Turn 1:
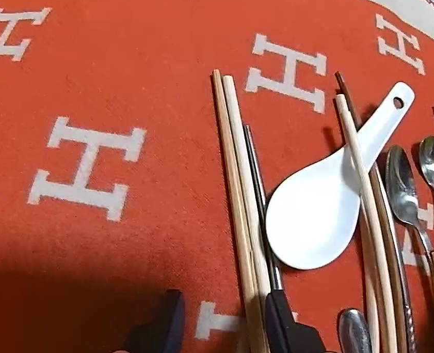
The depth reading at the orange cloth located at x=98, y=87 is 147 mm.
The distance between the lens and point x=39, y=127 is 136 mm.
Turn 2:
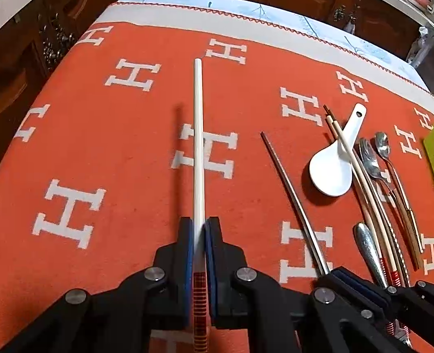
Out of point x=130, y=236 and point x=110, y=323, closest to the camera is point x=110, y=323.
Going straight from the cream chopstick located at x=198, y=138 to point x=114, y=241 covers 84 mm.
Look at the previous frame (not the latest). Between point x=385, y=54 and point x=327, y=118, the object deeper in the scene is point x=385, y=54.
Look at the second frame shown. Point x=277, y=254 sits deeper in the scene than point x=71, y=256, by 28 mm.
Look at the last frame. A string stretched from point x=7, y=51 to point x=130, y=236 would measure 277 mm.
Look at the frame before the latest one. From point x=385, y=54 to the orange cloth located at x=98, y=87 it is 188 mm.
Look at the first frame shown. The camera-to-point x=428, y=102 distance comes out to 188 mm.
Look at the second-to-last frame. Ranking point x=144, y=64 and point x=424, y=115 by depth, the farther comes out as point x=424, y=115.
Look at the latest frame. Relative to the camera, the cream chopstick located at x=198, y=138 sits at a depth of 151 mm.
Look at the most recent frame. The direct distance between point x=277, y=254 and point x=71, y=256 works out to 136 mm.
